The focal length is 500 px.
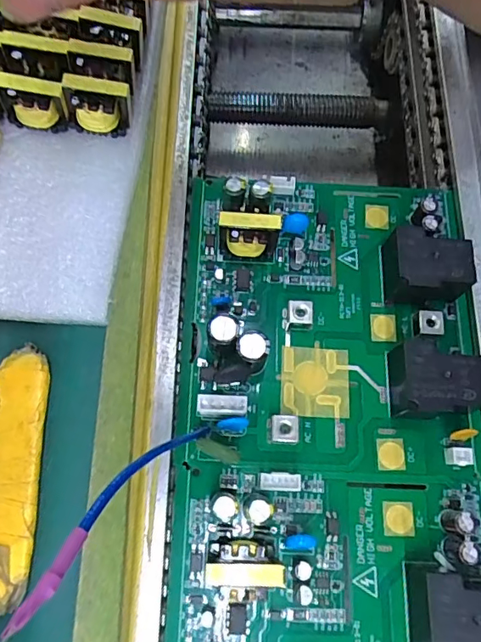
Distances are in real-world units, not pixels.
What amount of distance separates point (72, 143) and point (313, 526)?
18.2 centimetres

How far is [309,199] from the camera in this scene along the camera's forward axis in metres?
0.233

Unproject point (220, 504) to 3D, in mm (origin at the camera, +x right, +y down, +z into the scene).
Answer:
(-7, 64, 172)

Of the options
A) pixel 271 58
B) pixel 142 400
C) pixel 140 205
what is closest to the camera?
pixel 142 400

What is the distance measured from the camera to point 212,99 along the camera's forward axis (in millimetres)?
333

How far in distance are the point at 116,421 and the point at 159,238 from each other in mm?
80

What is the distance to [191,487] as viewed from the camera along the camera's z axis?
0.621ft

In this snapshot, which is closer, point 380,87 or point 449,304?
point 449,304

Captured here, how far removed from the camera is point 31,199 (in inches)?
7.91

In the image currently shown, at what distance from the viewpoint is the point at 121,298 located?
0.652 feet

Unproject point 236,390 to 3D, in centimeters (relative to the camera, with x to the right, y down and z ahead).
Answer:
(-0.2, 2.8, 20.2)

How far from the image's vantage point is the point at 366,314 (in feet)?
0.706

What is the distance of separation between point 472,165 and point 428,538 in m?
0.165

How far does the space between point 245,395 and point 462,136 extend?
0.162 m

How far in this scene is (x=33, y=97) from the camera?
0.195 meters

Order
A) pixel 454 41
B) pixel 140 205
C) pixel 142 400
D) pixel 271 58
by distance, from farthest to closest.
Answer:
pixel 271 58, pixel 454 41, pixel 140 205, pixel 142 400

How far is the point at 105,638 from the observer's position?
0.159m

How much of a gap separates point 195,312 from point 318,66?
0.276 m

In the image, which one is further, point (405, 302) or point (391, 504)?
point (405, 302)

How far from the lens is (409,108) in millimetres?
293

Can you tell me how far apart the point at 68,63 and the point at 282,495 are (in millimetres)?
191

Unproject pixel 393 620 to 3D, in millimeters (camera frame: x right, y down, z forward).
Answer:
(55, 108, 179)

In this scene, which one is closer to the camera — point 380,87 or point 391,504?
point 391,504
